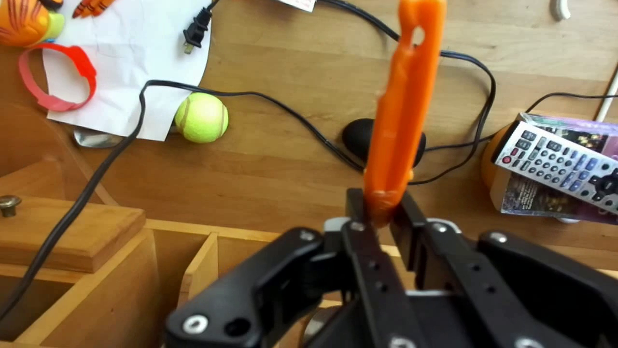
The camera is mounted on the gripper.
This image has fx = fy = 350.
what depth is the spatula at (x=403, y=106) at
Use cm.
12.4 cm
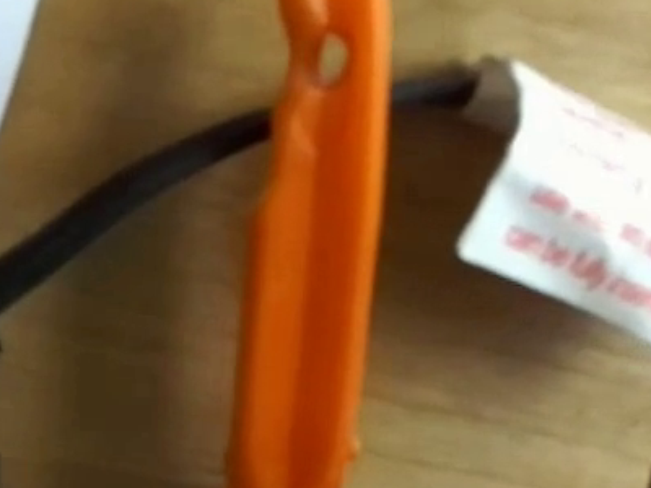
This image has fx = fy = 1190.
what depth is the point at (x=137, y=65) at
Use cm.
16.7 cm
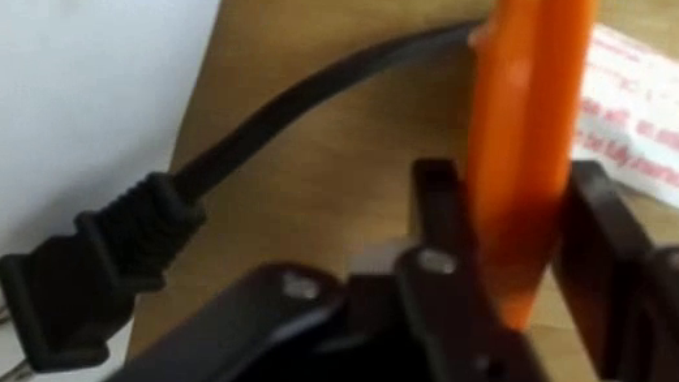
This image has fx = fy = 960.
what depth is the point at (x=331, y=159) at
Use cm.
20.1 cm
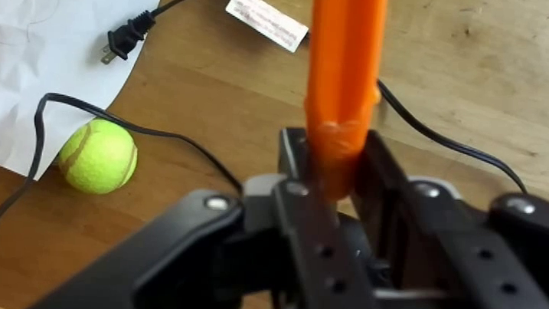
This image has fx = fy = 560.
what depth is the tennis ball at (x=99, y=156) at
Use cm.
43.8 cm
